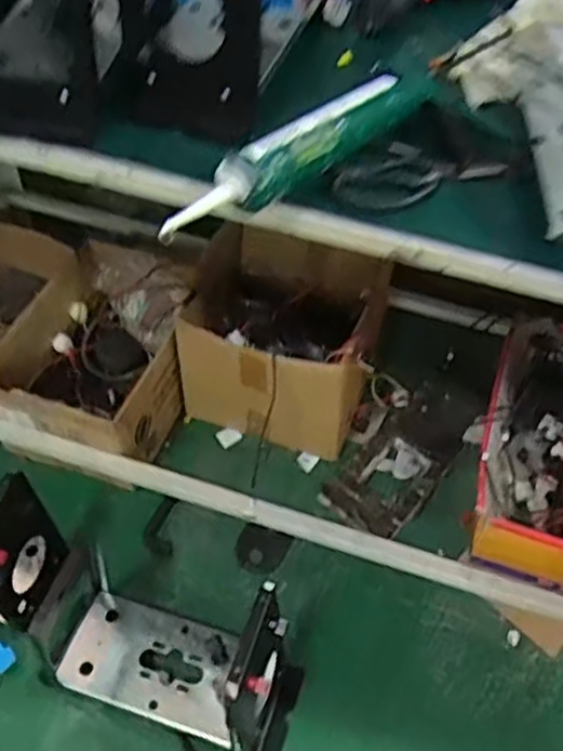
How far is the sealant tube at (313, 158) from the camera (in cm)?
65.2
